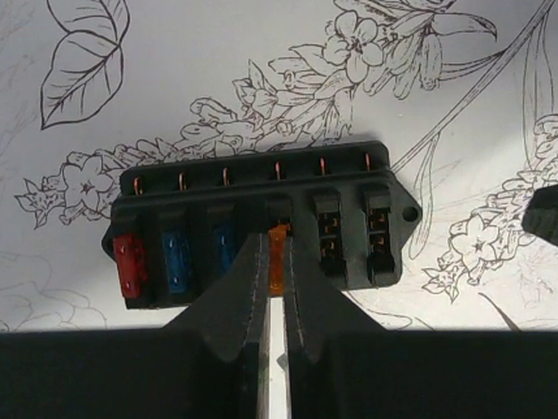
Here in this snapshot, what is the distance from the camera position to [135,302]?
0.532 feet

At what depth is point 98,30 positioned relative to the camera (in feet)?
0.570

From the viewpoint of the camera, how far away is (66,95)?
0.179m

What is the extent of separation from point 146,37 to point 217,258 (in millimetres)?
81

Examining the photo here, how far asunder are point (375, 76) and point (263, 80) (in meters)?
0.039

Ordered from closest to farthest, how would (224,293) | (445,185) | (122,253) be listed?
(224,293), (122,253), (445,185)

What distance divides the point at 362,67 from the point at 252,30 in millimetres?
40

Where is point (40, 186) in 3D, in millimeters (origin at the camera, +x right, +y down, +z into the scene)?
(-88, -8, 187)

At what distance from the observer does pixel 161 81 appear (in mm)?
177

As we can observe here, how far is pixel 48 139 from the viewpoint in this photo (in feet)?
0.601

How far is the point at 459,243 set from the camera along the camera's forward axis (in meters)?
0.189

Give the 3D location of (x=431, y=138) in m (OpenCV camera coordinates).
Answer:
(0.054, -0.025, 0.180)

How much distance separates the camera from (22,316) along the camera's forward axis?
0.657 feet

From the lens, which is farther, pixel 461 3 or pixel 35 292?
pixel 35 292

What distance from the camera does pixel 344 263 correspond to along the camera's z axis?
16.4cm

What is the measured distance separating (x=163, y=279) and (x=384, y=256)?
71 mm

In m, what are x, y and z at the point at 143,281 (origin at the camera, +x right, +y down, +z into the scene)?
(-0.042, 0.022, 0.160)

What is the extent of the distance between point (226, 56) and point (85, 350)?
0.154m

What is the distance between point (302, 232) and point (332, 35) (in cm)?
6.8

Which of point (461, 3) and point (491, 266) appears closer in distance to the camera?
point (461, 3)

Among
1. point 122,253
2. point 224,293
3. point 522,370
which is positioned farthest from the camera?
point 122,253

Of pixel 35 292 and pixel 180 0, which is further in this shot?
pixel 35 292

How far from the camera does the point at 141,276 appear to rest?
0.159 meters
